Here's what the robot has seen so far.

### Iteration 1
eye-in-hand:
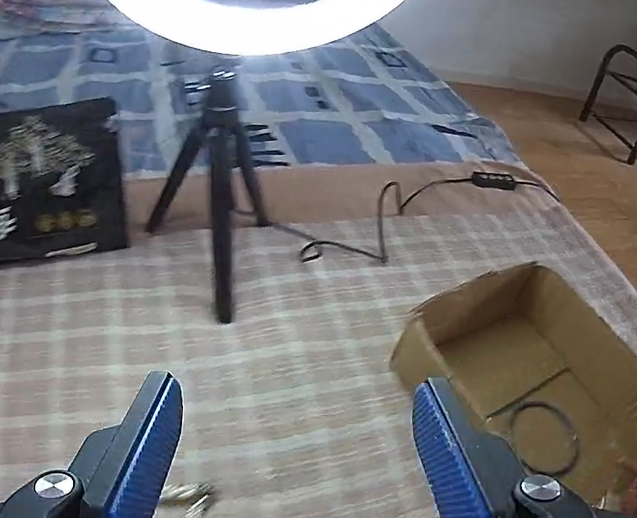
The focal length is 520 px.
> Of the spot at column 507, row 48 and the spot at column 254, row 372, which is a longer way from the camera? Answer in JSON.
{"answer": "spot at column 507, row 48"}
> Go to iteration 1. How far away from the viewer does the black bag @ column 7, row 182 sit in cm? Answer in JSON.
{"answer_cm": 38.3}
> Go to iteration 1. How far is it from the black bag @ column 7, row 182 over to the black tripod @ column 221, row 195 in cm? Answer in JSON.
{"answer_cm": 19.2}

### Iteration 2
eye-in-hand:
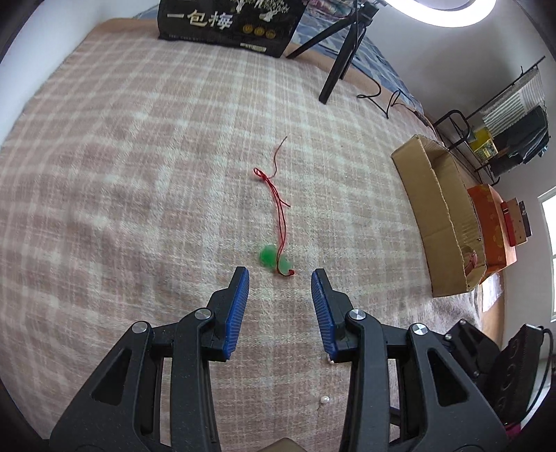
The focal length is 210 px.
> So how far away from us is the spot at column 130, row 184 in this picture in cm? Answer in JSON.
{"answer_cm": 14.9}
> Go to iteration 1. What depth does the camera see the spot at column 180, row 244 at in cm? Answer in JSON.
{"answer_cm": 48.5}
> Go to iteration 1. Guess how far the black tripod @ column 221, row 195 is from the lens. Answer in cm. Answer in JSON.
{"answer_cm": 40.4}

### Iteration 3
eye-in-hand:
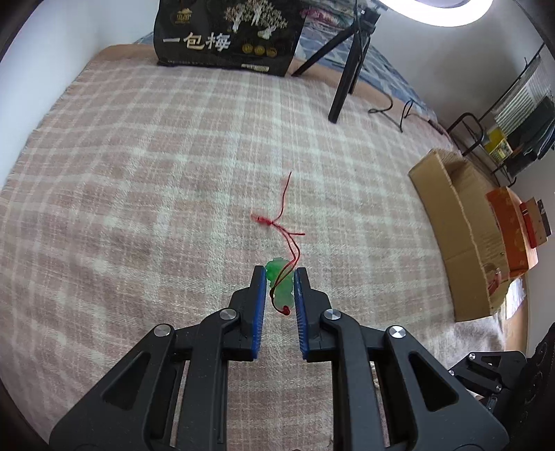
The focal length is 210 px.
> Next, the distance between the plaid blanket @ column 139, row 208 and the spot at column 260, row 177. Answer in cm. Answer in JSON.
{"answer_cm": 11.8}

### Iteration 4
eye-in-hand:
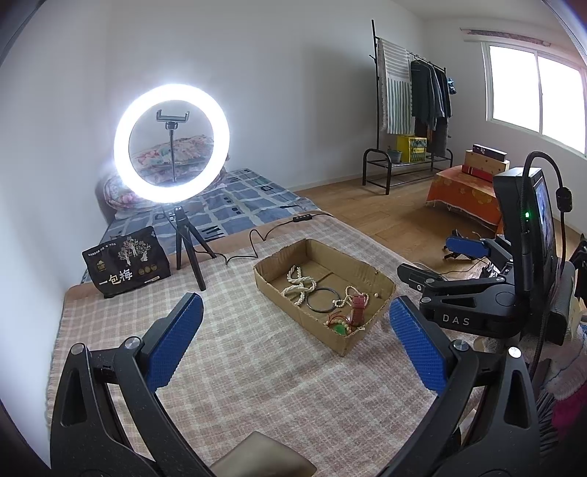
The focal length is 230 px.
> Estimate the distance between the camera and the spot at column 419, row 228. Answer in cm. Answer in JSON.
{"answer_cm": 134.7}
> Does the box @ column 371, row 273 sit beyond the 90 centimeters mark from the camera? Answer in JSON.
{"answer": false}
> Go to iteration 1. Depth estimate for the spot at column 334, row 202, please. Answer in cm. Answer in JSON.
{"answer_cm": 57.5}
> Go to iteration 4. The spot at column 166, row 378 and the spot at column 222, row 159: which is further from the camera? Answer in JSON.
{"answer": "spot at column 222, row 159"}
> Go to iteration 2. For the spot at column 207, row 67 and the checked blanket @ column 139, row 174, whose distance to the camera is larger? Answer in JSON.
{"answer": "spot at column 207, row 67"}
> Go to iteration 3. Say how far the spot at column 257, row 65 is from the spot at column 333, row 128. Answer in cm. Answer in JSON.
{"answer_cm": 16.7}
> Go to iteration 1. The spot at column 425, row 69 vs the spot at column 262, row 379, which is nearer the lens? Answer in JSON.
{"answer": "spot at column 262, row 379"}
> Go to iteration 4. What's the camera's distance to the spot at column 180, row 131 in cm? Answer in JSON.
{"answer_cm": 137.4}
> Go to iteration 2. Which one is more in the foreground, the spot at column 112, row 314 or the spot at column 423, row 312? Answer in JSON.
{"answer": "spot at column 112, row 314"}
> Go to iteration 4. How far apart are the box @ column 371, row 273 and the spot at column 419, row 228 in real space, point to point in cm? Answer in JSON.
{"answer_cm": 112.7}
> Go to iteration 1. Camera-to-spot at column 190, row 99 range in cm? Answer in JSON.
{"answer_cm": 75.3}
